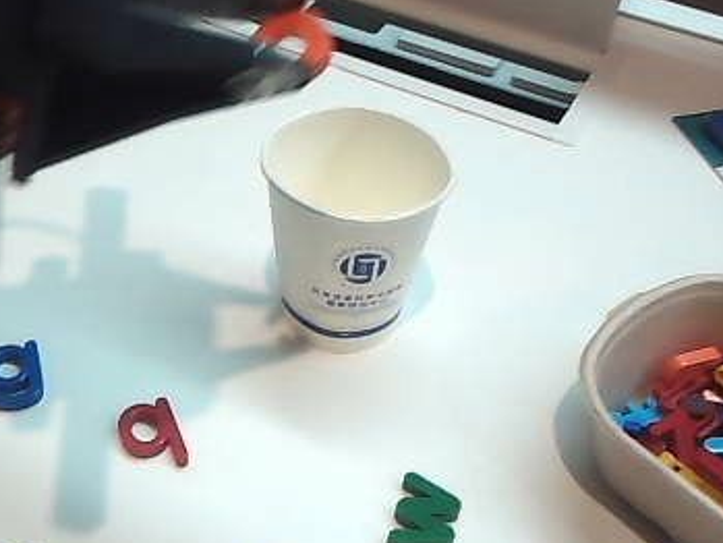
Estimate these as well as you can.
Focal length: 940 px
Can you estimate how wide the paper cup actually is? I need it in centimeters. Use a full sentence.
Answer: Width-wise, the paper cup comes in at 6.3 centimeters.
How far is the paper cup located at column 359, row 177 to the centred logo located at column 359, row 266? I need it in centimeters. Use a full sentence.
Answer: The real-world distance between the paper cup located at column 359, row 177 and the centred logo located at column 359, row 266 is approximately 5.6 centimeters.
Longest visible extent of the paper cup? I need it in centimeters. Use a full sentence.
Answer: At full length, the paper cup measures close to 9.8 centimeters.
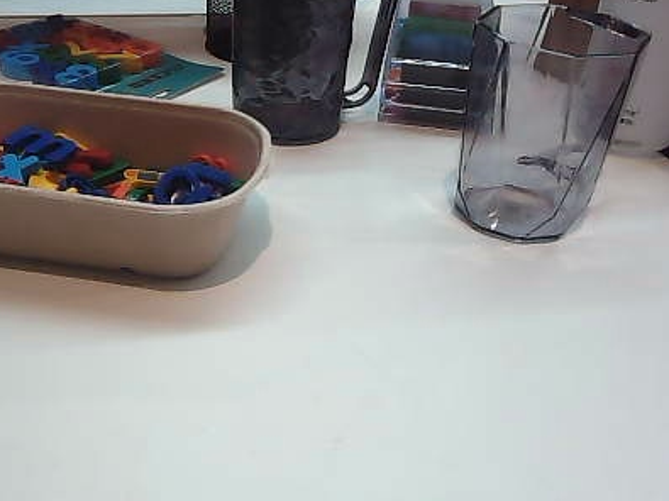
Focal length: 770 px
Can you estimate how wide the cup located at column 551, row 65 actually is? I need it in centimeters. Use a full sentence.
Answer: Width-wise, the cup located at column 551, row 65 comes in at 7.1 centimeters.
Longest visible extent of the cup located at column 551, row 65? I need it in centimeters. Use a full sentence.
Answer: At full length, the cup located at column 551, row 65 measures close to 12.2 centimeters.
